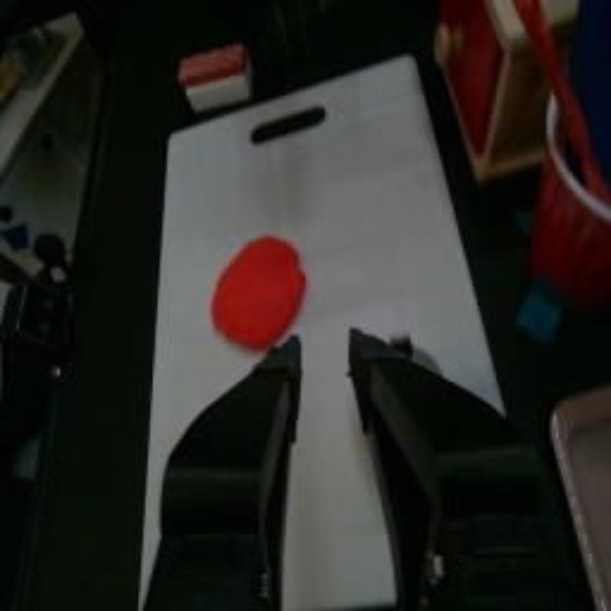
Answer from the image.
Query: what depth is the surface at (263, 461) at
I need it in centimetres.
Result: 7.5 centimetres
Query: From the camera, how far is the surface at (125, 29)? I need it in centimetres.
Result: 53.7 centimetres
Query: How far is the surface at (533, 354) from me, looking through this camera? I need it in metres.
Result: 0.260 metres
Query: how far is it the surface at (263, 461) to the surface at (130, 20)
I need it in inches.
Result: 24.7 inches
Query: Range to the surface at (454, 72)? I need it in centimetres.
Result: 33.0 centimetres
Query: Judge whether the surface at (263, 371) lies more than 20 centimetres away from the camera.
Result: nope
